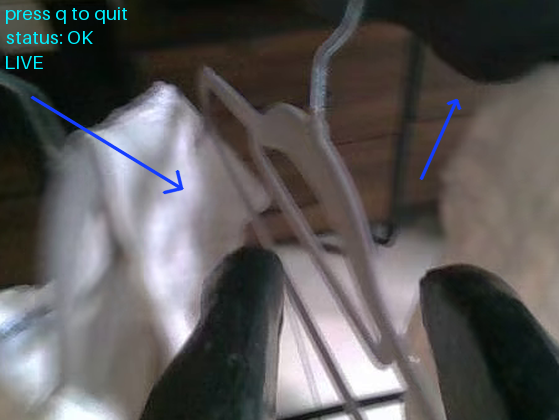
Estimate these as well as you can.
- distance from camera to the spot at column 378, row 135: 0.826 m
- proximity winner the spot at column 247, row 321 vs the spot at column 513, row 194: The spot at column 247, row 321
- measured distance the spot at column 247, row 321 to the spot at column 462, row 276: 0.042 m
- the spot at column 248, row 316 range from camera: 0.072 m
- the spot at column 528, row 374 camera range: 0.062 m
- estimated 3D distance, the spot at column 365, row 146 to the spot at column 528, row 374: 0.790 m
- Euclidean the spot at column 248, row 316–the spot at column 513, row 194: 0.342 m
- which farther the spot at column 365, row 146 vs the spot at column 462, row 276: The spot at column 365, row 146
